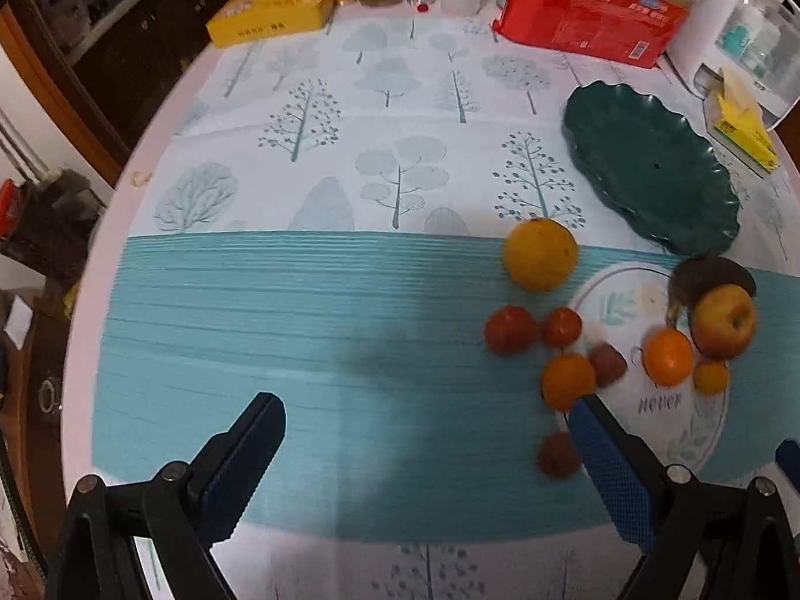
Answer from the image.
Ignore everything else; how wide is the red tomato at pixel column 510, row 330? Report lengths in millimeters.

It measures about 36 mm.

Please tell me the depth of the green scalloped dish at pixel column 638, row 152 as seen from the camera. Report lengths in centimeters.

That's 32.1 cm.

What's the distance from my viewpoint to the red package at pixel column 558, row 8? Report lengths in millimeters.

I'd say 314 mm.

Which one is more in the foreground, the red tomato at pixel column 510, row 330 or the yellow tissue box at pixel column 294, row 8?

I'd say the red tomato.

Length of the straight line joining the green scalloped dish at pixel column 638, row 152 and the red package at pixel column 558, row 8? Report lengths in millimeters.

214 mm or so.

